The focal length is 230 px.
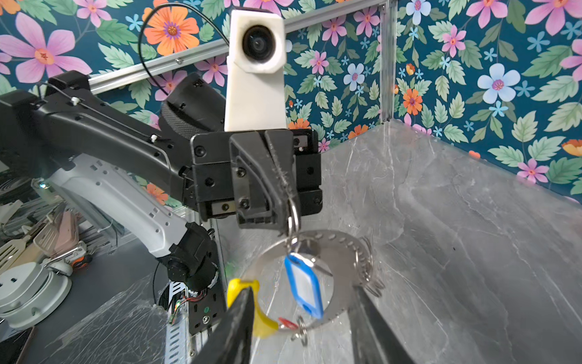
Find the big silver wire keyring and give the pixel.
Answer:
(332,235)

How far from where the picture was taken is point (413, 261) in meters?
0.446

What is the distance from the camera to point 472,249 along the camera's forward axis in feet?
1.419

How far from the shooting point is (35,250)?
0.685 metres

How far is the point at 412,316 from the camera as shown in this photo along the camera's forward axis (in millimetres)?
383

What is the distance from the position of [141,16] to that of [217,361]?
2.227ft

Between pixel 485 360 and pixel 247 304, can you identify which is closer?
pixel 247 304

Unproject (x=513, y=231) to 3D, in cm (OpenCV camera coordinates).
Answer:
(44.5, 9.2, 43.6)

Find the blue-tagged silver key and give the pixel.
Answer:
(302, 290)

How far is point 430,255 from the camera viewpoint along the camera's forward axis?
1.465 ft

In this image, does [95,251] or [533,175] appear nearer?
[533,175]

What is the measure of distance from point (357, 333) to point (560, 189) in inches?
27.83

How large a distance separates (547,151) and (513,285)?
1.040 feet

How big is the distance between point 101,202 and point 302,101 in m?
0.595

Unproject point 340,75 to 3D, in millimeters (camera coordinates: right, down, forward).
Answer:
(173, -350, 758)

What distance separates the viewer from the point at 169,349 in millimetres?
445

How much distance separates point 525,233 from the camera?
1.402 ft

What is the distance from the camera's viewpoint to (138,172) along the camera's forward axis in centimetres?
28.4

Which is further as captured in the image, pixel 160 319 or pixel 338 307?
pixel 160 319
